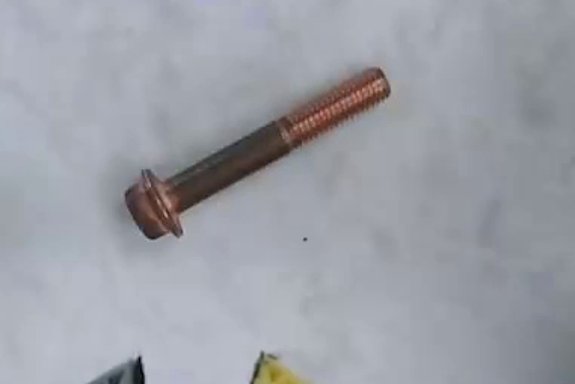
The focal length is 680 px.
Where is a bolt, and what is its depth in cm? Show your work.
Location: (252, 153)
Edge pixels: (132, 216), (378, 104)
Size in the image = sqrt((378 - 132)^2 + (216 - 104)^2) = 270 px
Physical size ≈ 7.5 cm
Distance = focal length * physical size / size in the image = 680 * 7.5 / 270 = 18.9 cm
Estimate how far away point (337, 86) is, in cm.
18.3
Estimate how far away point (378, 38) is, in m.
0.183
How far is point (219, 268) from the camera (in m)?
0.204
